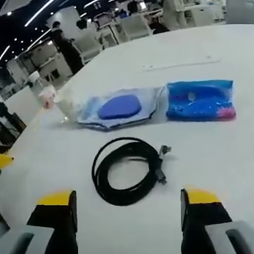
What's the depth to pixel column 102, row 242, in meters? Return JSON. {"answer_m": 0.161}
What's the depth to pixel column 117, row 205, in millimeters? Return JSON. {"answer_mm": 197}
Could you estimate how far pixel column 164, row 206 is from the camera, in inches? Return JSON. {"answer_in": 6.8}
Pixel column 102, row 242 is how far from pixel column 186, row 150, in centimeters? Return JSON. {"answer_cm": 18.1}
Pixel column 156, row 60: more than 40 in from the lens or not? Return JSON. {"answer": false}
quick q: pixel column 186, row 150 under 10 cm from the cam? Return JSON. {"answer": false}
